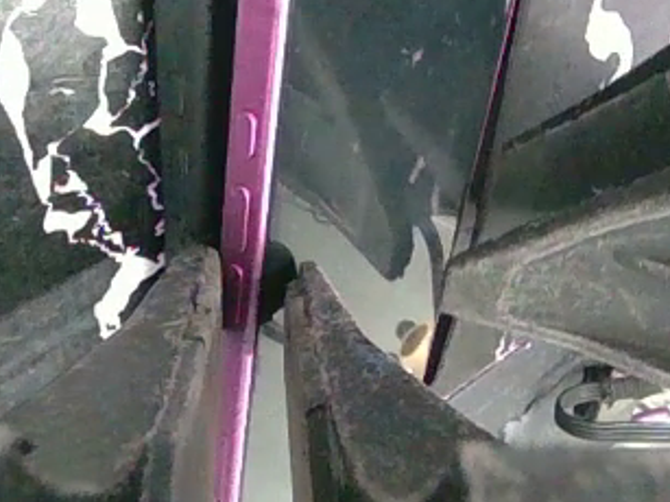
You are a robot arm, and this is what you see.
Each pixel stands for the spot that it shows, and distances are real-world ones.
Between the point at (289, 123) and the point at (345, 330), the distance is 3.7 cm.
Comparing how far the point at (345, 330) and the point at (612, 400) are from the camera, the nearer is the point at (345, 330).
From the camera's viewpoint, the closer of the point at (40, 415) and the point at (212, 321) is the point at (40, 415).
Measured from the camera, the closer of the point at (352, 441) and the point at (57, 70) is the point at (352, 441).
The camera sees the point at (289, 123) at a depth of 13.4 cm.
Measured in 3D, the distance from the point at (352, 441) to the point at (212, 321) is 4.4 cm.
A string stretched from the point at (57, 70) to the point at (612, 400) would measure 28.0 cm.
